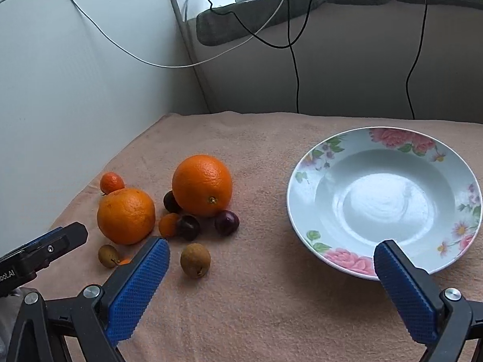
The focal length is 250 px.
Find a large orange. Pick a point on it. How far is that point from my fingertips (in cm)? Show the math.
Where the fingertips would meet: at (272, 238), depth ≈ 12.9 cm
Large orange: at (202, 182), depth ≈ 22.7 cm
Ahead = object depth − fingertip depth = 22.7 − 12.9 = 9.8 cm
Right of the fingertips ≈ -6.5 cm
Down from the fingertips ≈ -2.5 cm
Total distance = √(ahead² + right² + down²) = √(9.8² + (-6.5)² + (-2.5)²) = 12.0 cm
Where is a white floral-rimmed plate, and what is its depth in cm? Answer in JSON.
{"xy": [372, 185], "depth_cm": 23.2}
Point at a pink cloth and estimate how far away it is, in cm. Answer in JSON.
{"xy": [278, 344], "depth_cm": 14.1}
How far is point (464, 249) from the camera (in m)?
0.13
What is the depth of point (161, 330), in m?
0.16
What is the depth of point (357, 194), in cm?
23.0
